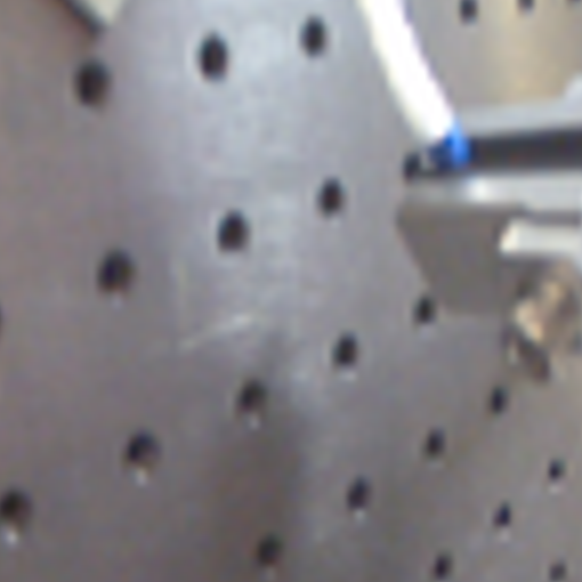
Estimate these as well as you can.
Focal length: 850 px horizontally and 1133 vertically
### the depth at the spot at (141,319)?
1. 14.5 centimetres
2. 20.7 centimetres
1.

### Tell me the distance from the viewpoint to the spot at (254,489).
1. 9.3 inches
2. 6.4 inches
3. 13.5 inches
2.

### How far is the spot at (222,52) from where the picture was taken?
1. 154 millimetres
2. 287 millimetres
1.

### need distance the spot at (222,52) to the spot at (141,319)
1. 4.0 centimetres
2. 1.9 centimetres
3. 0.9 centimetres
1.

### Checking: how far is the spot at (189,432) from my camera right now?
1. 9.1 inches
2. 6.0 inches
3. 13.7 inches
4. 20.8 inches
2.

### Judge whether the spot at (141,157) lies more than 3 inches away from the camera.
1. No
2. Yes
2.

